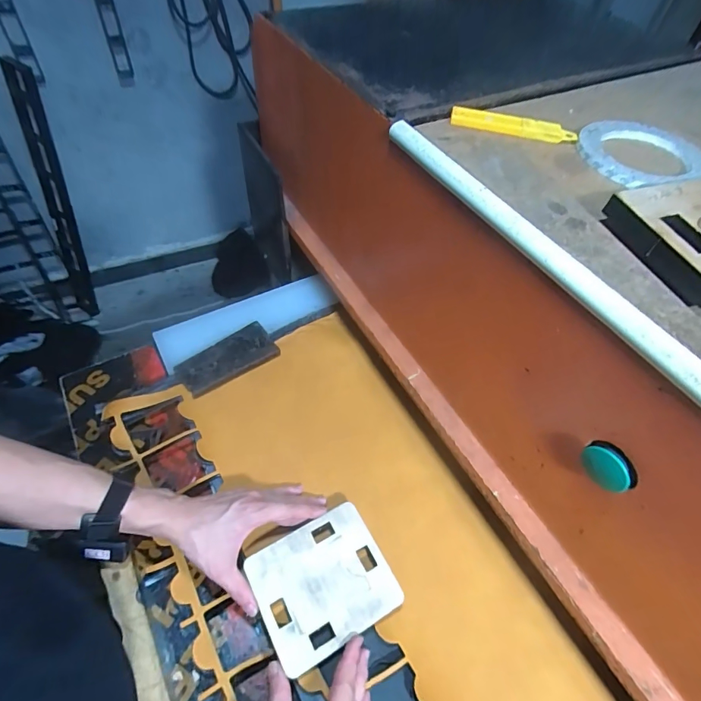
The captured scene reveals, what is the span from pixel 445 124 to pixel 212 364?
453mm

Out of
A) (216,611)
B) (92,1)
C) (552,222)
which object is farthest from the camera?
(92,1)

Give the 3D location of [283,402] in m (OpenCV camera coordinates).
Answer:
(-0.102, 0.079, 0.640)

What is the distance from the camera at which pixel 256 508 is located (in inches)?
18.98

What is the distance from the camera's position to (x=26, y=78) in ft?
4.142

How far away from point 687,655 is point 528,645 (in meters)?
0.165

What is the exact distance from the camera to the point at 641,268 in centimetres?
32.3

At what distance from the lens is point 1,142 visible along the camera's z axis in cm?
136.0

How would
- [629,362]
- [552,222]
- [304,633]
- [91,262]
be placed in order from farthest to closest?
[91,262]
[304,633]
[552,222]
[629,362]

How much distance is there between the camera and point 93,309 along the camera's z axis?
1.870 metres

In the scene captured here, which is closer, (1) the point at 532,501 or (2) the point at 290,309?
(1) the point at 532,501

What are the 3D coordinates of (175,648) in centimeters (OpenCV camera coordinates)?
(-19.8, 33.6, 47.7)

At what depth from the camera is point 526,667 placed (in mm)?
457

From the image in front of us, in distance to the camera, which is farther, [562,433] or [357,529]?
[357,529]

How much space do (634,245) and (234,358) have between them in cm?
52.7

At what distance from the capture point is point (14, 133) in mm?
1358

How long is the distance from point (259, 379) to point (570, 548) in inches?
18.02

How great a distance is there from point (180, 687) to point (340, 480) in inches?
10.99

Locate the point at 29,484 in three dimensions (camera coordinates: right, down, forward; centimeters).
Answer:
(-29.9, 12.5, 39.3)

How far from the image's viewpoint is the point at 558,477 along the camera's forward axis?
0.409 m

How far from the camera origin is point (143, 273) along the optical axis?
2.016 meters

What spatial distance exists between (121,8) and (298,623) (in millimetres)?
1537

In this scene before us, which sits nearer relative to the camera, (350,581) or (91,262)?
(350,581)
